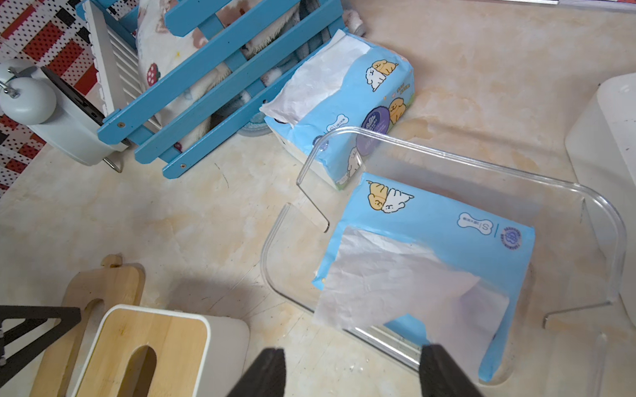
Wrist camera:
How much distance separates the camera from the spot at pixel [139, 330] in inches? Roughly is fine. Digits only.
10
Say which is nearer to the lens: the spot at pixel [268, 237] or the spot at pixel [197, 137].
spot at pixel [268, 237]
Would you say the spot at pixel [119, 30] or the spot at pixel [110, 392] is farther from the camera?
spot at pixel [119, 30]
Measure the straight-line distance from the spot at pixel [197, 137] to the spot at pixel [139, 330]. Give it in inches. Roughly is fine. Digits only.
9
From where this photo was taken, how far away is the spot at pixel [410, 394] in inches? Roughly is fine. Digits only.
8
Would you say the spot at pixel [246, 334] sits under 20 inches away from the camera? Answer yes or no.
Yes
